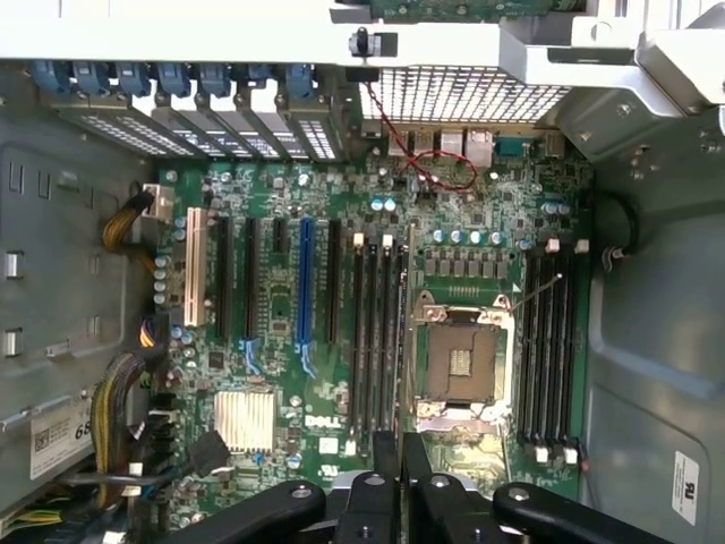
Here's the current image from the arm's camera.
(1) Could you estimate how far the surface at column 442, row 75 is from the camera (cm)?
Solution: The range from the camera to the surface at column 442, row 75 is 22.2 centimeters.
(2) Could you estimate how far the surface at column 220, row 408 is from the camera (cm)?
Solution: The range from the camera to the surface at column 220, row 408 is 32.7 centimeters.
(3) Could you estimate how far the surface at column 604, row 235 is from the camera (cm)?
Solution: The range from the camera to the surface at column 604, row 235 is 30.9 centimeters.
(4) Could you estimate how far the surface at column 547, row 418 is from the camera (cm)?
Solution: The range from the camera to the surface at column 547, row 418 is 32.6 centimeters.
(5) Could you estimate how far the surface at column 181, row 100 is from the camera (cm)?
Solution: The range from the camera to the surface at column 181, row 100 is 22.6 centimeters.
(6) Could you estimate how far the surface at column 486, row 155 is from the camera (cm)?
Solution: The range from the camera to the surface at column 486, row 155 is 29.6 centimeters.
